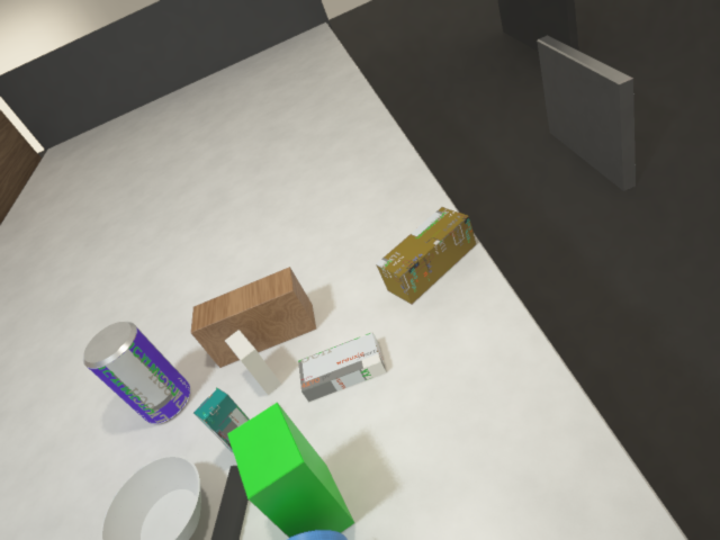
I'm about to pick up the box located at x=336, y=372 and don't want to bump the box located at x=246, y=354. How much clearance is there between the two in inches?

1.2

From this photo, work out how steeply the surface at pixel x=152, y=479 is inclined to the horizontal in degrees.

61

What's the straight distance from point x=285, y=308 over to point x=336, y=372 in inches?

4.4

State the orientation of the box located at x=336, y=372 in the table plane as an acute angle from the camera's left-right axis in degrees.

10

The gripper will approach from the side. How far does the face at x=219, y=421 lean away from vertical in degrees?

0

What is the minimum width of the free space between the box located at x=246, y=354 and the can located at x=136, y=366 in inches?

3.3

